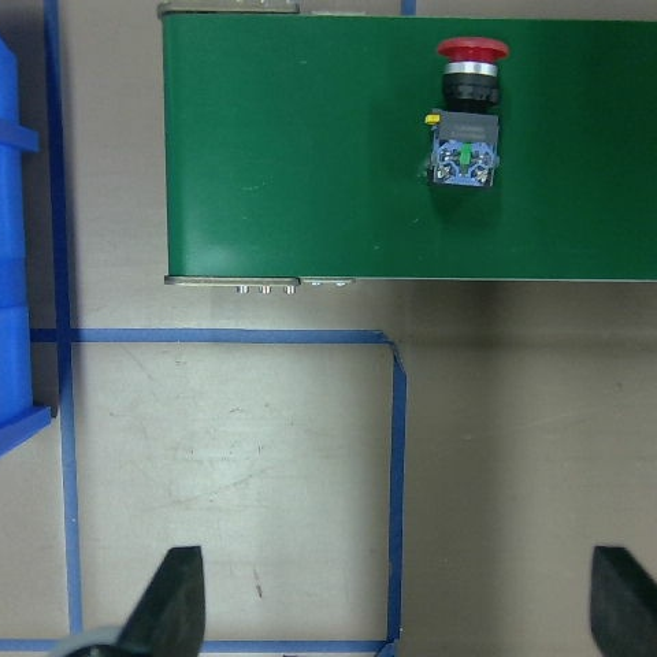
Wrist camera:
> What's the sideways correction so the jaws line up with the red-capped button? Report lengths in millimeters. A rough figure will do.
right 48
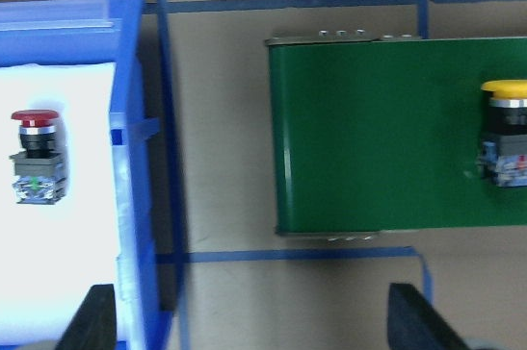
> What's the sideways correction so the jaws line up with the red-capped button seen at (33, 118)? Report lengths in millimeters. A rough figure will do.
left 166
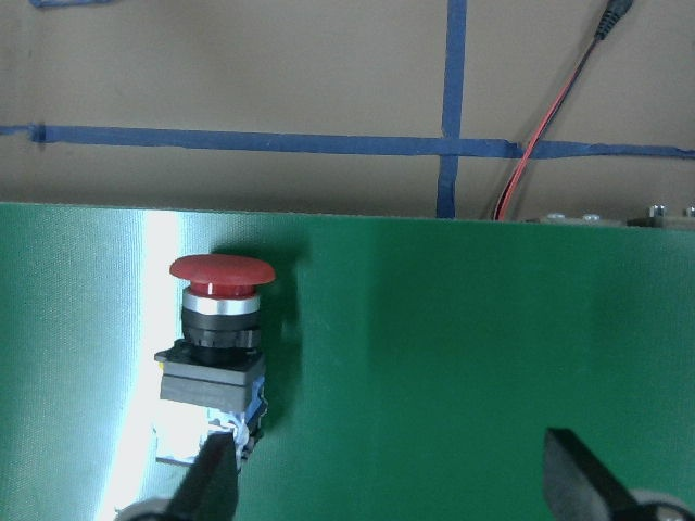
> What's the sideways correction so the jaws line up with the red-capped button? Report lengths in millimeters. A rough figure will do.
left 62
